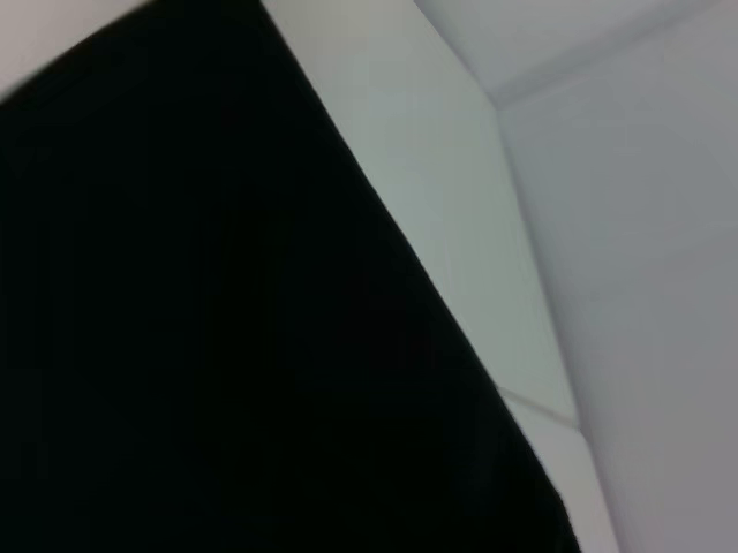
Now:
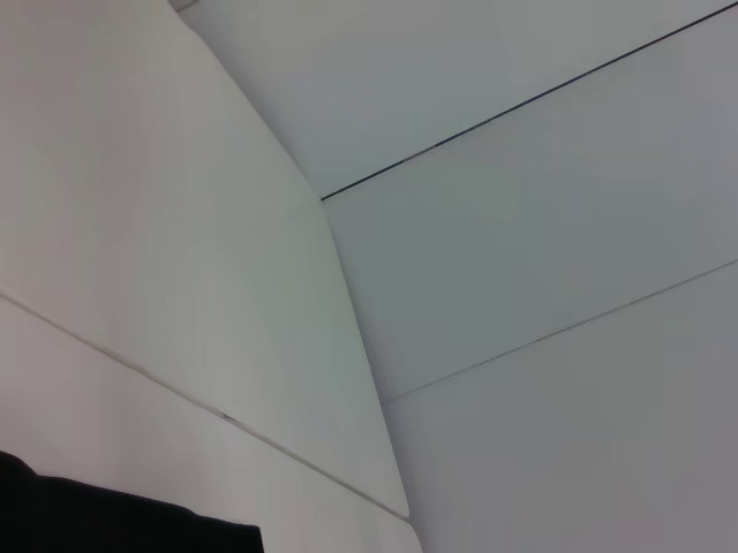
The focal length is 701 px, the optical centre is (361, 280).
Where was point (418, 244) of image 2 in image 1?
[598, 147]
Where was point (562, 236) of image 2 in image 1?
out of view
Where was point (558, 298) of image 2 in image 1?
out of view
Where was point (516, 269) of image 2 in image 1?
[713, 170]
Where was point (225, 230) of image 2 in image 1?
[388, 149]
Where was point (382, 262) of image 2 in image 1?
[557, 167]
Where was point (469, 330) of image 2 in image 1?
[656, 240]
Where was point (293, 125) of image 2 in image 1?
[460, 23]
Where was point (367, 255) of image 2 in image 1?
[540, 160]
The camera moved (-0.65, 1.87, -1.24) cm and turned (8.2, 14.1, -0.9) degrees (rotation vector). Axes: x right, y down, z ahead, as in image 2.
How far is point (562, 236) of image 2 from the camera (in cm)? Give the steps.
In image 1: out of view, so can't triangulate
Depth ~ 101.2 cm
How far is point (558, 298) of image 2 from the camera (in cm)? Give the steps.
In image 1: out of view, so can't triangulate
Depth ~ 97.6 cm
